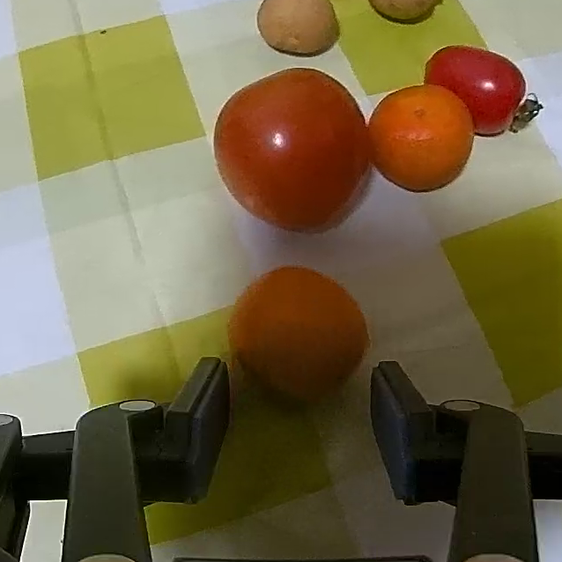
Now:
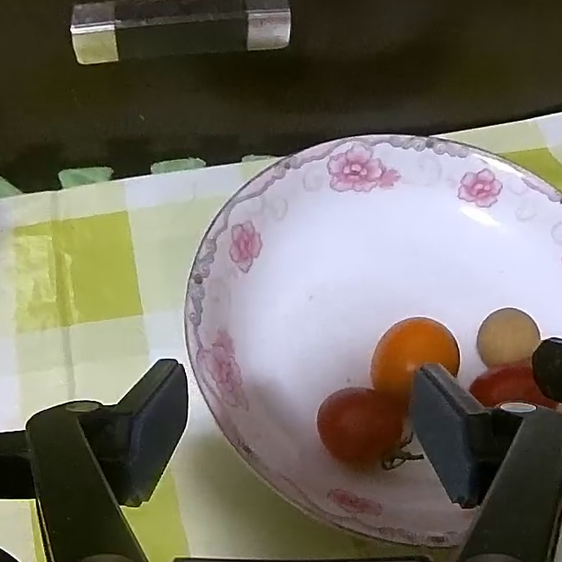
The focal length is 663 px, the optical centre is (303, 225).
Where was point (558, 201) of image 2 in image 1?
out of view
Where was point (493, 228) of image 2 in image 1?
out of view
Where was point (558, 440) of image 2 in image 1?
on the gripper
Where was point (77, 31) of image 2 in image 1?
out of view
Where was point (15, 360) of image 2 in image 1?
out of view
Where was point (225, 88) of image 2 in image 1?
out of view
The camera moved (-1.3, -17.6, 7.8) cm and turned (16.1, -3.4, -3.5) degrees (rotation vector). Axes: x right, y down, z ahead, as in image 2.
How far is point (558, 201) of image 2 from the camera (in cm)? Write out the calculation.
In image 1: out of view, so can't triangulate
Estimated depth ≈ 28.1 cm
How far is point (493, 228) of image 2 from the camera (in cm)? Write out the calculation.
In image 1: out of view, so can't triangulate
Estimated depth ≈ 29.4 cm
